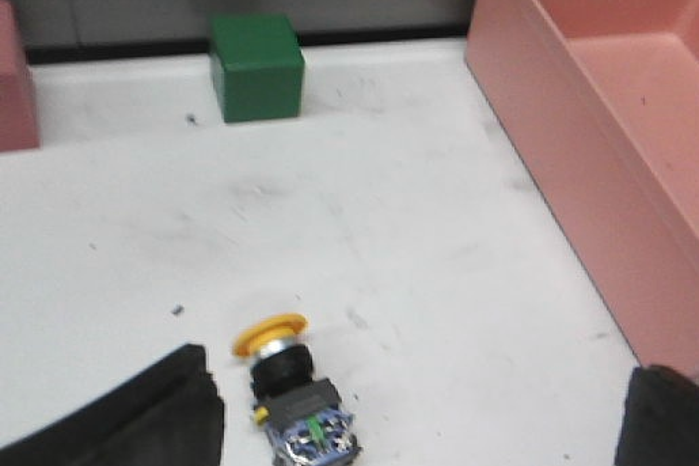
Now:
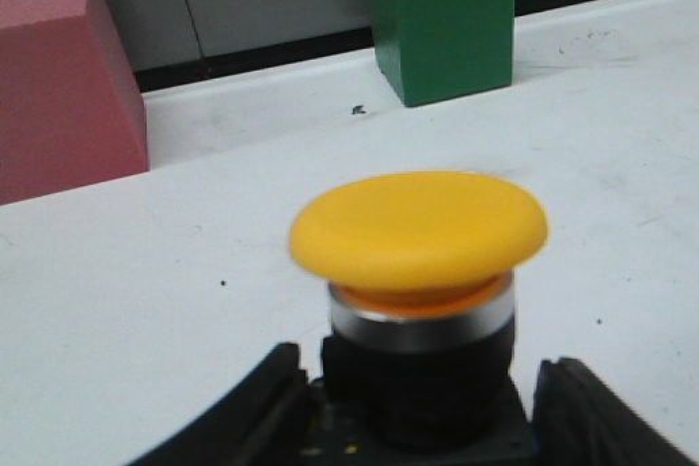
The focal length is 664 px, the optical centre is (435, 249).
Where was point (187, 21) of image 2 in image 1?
[70, 24]
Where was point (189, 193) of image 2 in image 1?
[71, 173]
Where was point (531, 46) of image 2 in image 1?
[320, 82]
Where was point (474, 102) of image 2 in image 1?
[270, 128]
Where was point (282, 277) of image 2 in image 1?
[131, 247]
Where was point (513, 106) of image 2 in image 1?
[295, 137]
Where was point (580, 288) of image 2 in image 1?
[295, 278]
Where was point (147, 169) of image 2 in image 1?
[38, 146]
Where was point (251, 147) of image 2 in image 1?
[114, 139]
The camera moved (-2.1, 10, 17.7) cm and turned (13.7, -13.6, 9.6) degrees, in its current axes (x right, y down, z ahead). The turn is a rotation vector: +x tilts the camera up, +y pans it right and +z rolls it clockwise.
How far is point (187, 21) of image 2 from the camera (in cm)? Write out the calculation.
Same point in image 1: (70, 24)
Lens distortion: small
Without the rotation = (70, 24) rotated by (-13.7, 13.6, -9.6) degrees = (249, 246)
Disparity in y = 246 − 21 = 225 px
Pixels from centre = 246 − 249 = -3 px
Depth = (focal length × move down − pixels from centre × move ahead) / disparity = (664 × 10 − (-3) × 17.7) / 225 = (6640 − (-53.1)) / 225 = 6693.1 / 225 = 29.7 cm
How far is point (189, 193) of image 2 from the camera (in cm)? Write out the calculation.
Same point in image 1: (71, 173)
Lens distortion: small
Without the rotation = (71, 173) rotated by (-13.7, 13.6, -9.6) degrees = (259, 377)
Disparity in y = 377 − 193 = 184 px
Pixels from centre = 377 − 249 = 128 px
Depth = (focal length × move down − pixels from centre × move ahead) / disparity = (664 × 10 − 128 × 17.7) / 184 = (6640 − 2265.6) / 184 = 4374.4 / 184 = 23.8 cm
